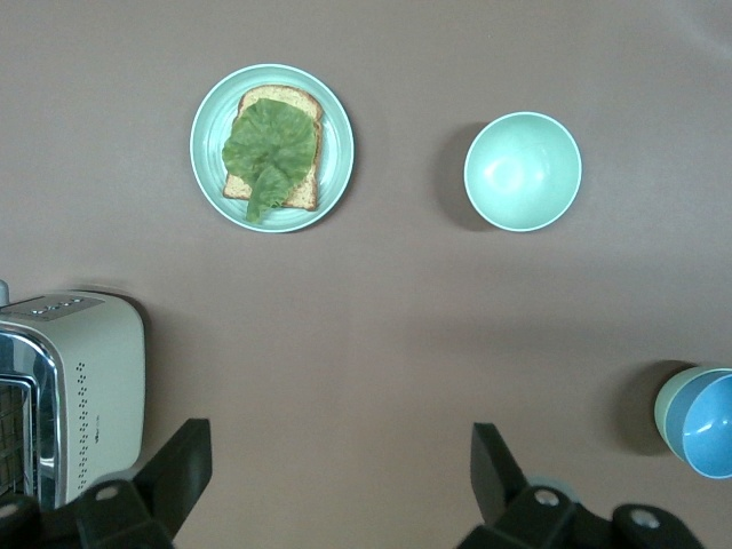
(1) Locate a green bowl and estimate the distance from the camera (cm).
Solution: column 666, row 399, 55.3 centimetres
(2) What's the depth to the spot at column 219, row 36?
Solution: Estimated at 54.1 centimetres.
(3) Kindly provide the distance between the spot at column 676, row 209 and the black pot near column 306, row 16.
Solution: This photo doesn't show any black pot.
